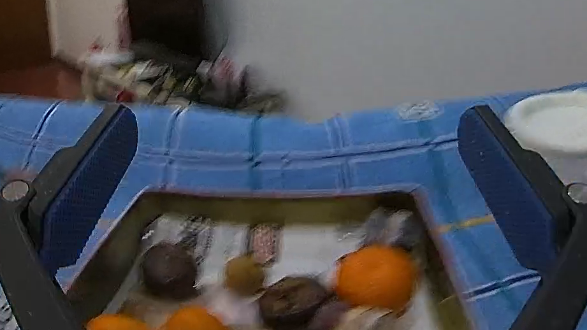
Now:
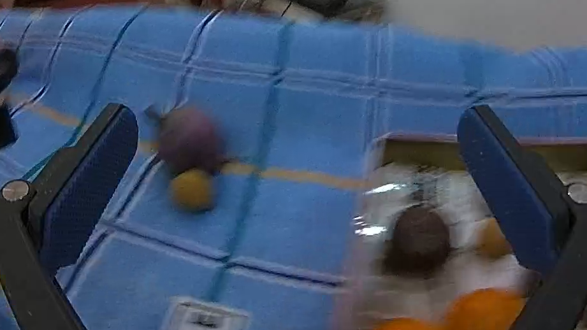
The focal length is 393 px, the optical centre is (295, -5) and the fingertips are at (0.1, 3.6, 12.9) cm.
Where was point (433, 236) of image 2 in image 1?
[171, 264]
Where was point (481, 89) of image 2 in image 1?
[258, 154]
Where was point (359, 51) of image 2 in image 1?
[161, 126]
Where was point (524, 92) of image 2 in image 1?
[305, 154]
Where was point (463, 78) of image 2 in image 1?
[246, 146]
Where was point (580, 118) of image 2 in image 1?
[364, 173]
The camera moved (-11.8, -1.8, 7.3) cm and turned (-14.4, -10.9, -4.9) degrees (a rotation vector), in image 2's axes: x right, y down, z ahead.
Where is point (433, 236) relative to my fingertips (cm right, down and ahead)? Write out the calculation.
Same point in image 1: (171, 264)
Lens distortion: too large to triangulate
Estimated depth: about 16.5 cm
Right of the camera: about 7.1 cm
Down from the camera: about 12.4 cm
From the fingertips = (right, down, depth) - fingertips = (7.1, 12.4, 16.5) - (0.1, 3.6, 12.9) = (7.0, 8.8, 3.6) cm
Would closing now pinch that exact spot? no
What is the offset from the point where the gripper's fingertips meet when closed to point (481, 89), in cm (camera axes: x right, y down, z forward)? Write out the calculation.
Same point in image 1: (258, 154)
Lens distortion: too large to triangulate
Estimated depth: about 27.1 cm
Right of the camera: about 14.2 cm
Down from the camera: about 7.2 cm
From the fingertips = (right, down, depth) - fingertips = (14.2, 7.2, 27.1) - (0.1, 3.6, 12.9) = (14.1, 3.6, 14.2) cm
Would closing now pinch that exact spot? no
